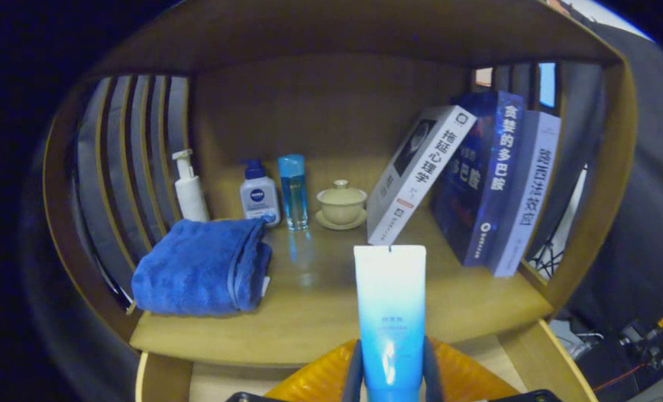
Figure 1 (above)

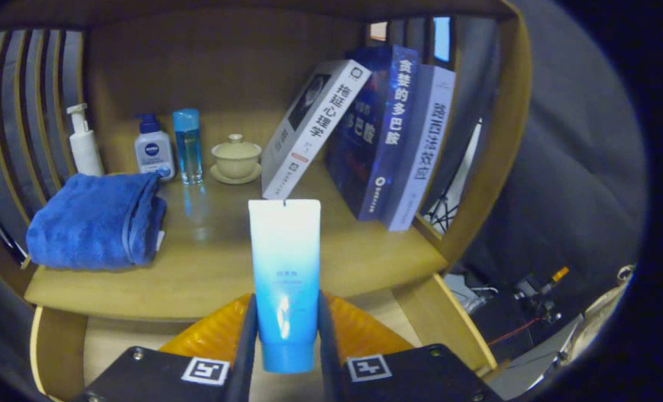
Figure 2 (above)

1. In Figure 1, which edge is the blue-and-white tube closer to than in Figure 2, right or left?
right
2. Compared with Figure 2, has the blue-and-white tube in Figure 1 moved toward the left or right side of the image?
right
